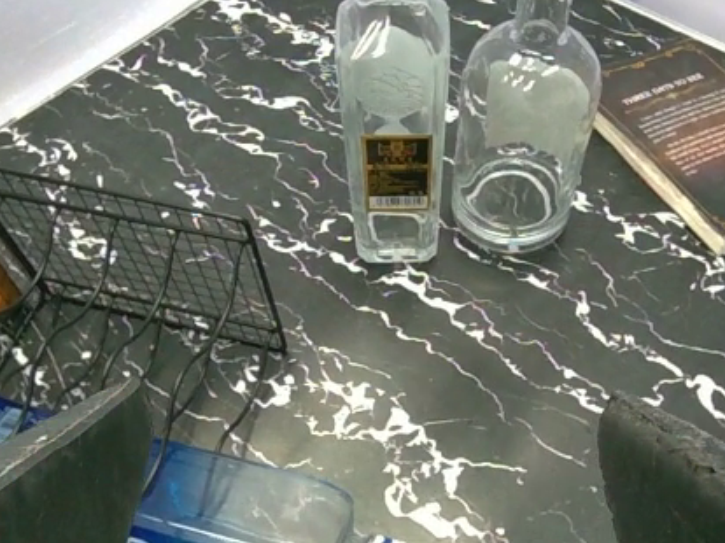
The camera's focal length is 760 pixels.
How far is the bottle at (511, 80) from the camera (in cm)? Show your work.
True span ~ 8.8 cm
Edge pixels: (464, 68), (598, 102)
Span in the image = sqrt((598 - 464)**2 + (102 - 68)**2) = 138 px
Depth = focal length * true span / span in the image = 760 * 8.8 / 138 = 48.5 cm
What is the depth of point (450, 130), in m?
0.659
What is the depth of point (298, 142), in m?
0.658
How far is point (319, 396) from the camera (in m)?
0.520
